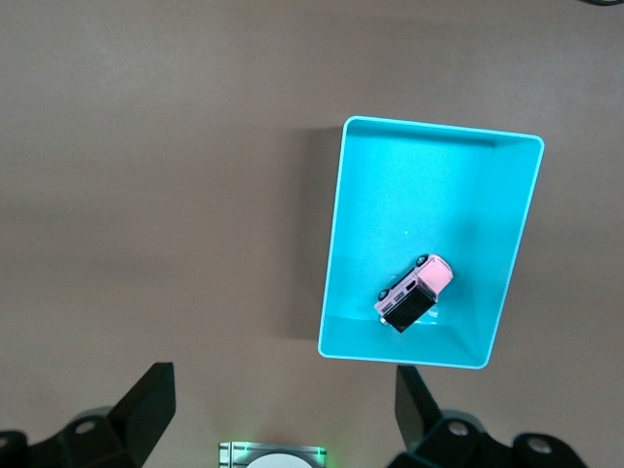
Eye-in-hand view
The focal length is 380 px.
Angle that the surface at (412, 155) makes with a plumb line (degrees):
90
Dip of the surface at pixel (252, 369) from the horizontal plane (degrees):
0
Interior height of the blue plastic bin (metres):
0.10
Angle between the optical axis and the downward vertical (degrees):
15
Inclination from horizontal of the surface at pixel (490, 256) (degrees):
83
